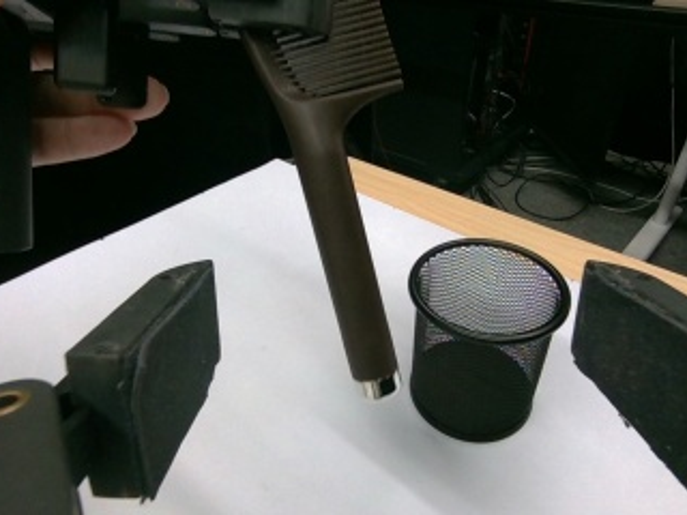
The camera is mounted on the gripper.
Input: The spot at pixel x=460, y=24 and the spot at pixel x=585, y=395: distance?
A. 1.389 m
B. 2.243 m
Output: A
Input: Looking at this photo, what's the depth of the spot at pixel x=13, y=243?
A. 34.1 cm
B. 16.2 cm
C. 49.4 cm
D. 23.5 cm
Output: B
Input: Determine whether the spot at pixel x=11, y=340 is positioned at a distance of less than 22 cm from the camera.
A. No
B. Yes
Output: A
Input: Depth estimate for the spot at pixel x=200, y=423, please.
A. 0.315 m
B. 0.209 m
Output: A
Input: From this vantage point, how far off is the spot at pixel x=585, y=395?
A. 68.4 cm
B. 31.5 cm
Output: B
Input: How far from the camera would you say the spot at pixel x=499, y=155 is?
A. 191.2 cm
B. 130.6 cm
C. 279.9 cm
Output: A
